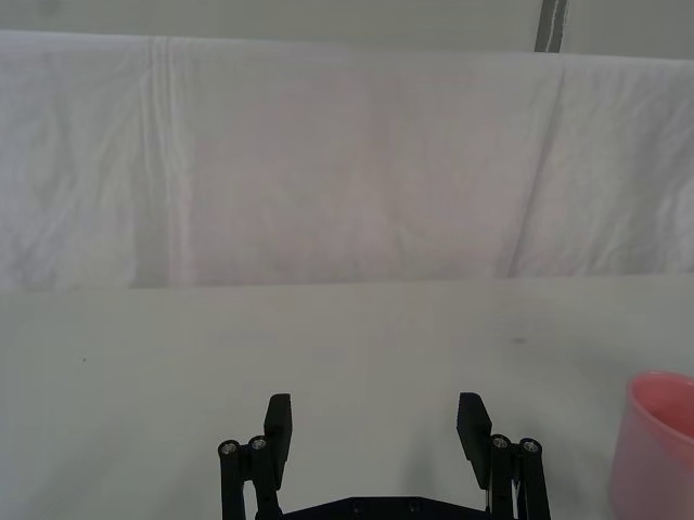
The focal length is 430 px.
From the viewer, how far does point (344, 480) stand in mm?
302

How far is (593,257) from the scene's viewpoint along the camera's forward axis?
66.6cm

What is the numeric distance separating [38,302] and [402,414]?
45.1 cm

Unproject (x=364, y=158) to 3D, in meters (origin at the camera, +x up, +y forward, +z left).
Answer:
(0.132, 0.557, -0.018)

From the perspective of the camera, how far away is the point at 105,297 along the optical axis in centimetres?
53.3

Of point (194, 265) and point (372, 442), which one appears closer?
point (372, 442)

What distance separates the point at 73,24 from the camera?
1.762 feet

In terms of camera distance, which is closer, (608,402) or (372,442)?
(372,442)

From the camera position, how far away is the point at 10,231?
544 mm

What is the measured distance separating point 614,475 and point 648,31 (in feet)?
2.120

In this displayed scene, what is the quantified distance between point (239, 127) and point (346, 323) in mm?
270

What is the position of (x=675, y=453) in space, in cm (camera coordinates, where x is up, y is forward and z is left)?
(-10.5, 23.2, -17.6)

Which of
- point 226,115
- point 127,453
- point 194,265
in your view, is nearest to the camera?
point 127,453

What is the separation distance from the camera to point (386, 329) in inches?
18.72

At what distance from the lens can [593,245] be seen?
658 millimetres

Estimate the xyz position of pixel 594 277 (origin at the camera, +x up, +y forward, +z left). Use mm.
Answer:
(-26, 622, -355)

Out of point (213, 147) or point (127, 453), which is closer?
point (127, 453)

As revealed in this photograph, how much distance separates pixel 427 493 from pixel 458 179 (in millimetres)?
407

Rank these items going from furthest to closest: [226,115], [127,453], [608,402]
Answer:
[226,115] > [608,402] > [127,453]

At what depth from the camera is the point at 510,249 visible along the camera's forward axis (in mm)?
642

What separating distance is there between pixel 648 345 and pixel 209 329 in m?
0.480

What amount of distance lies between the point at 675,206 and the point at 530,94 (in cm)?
30.7

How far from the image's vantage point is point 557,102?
0.555 meters
